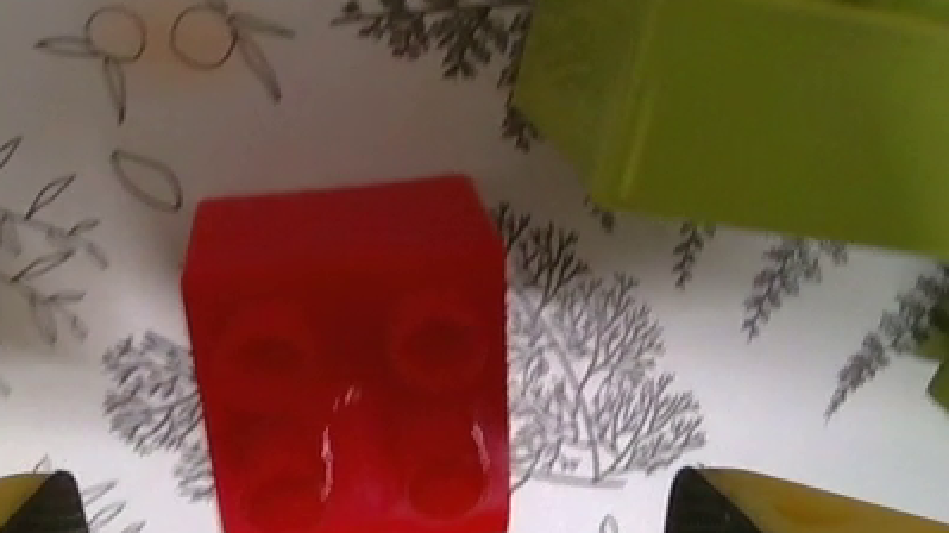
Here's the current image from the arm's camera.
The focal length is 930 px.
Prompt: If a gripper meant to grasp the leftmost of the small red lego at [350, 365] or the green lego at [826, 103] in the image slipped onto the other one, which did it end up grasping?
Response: The green lego.

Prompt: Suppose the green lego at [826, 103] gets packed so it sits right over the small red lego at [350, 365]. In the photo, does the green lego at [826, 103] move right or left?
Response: Left.

